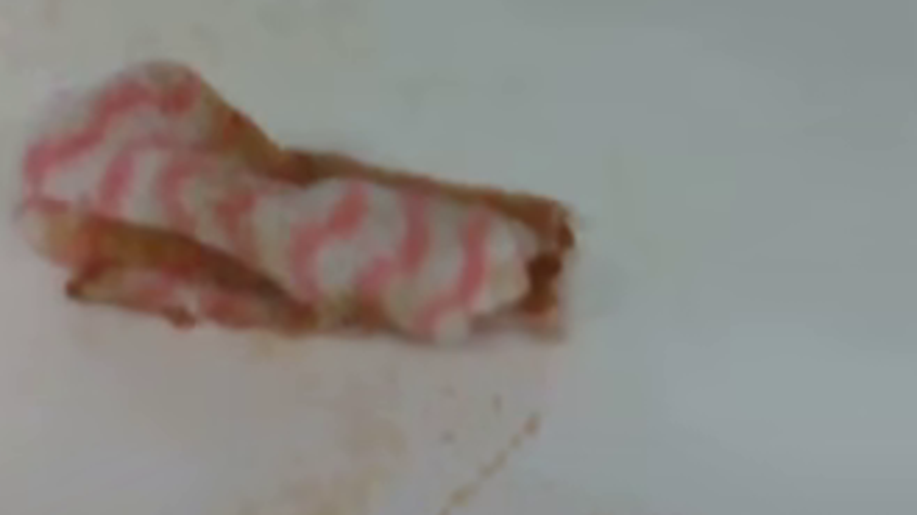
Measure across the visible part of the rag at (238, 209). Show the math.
True span ≈ 11.5 cm
Endpoints: (23, 156), (564, 291)
Span in pixels = sqrt((564 - 23)^2 + (291 - 156)^2) = 558 px
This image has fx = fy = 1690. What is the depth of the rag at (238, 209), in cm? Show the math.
Distance = focal length * true span / span in pixels = 1690 * 11.5 / 558 = 34.8 cm
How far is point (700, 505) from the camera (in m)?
0.318
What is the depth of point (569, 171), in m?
0.392
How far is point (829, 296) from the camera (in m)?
0.367
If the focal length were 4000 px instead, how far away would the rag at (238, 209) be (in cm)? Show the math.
Distance = focal length * true span / span in pixels = 4000 * 11.5 / 558 = 82.4 cm
